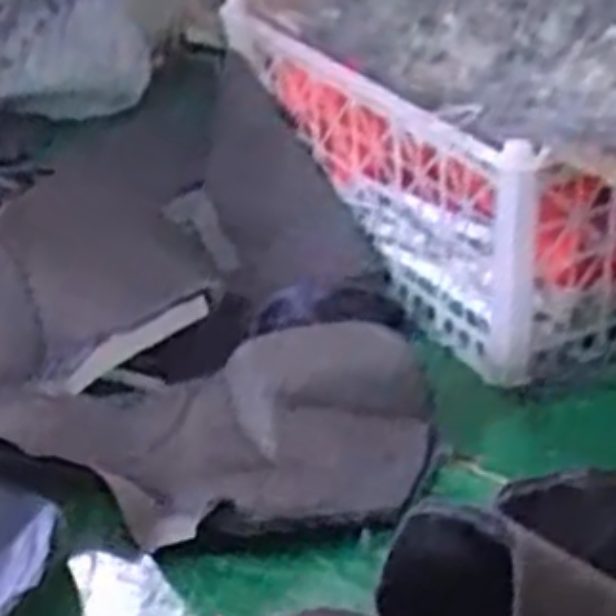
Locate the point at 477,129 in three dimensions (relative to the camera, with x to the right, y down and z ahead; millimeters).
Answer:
(121, -126, 919)

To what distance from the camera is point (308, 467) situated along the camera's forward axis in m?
0.821

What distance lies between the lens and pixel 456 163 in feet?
2.913

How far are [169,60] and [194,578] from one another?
42.59 inches

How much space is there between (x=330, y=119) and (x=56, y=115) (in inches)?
20.47

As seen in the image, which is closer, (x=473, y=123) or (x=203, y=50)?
(x=473, y=123)

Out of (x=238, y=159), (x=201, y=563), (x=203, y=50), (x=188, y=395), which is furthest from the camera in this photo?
(x=203, y=50)

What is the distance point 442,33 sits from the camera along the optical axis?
3.587 ft

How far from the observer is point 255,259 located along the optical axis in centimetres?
110.8

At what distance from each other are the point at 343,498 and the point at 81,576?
0.181 m

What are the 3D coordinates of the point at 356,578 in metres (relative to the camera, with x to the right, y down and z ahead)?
(0.029, 0.162, 0.737)

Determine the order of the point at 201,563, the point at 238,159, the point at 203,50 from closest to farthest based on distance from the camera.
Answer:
1. the point at 201,563
2. the point at 238,159
3. the point at 203,50

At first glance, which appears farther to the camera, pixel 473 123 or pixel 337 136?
pixel 337 136

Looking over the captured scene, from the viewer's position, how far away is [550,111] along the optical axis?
919 millimetres

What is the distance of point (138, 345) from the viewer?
88.2 cm

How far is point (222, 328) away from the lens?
3.210ft

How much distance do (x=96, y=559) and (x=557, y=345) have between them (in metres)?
0.372

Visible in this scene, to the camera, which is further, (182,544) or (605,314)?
(605,314)

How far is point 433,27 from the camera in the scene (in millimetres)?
1107

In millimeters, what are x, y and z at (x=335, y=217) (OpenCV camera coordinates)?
(23, -76, 1081)

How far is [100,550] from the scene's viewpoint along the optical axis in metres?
0.764

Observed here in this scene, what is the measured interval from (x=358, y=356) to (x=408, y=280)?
5.87 inches

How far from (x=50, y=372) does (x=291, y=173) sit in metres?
0.340
